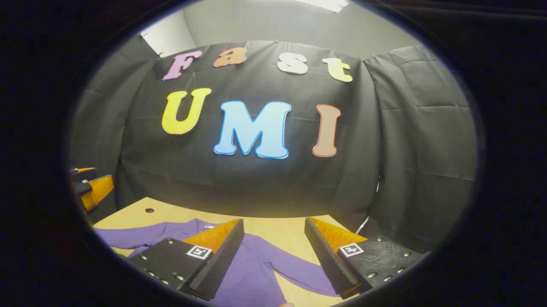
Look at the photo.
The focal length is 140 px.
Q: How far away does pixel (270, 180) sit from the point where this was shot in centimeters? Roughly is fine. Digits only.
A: 53
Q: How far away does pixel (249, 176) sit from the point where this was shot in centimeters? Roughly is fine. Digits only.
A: 52
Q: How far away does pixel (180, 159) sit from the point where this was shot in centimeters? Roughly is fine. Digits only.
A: 47
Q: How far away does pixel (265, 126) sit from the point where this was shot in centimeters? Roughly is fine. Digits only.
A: 50
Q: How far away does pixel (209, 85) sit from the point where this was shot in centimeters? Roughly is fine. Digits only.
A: 45
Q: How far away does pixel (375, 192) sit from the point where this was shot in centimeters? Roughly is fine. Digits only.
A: 56
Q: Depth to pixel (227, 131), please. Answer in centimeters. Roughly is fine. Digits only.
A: 48
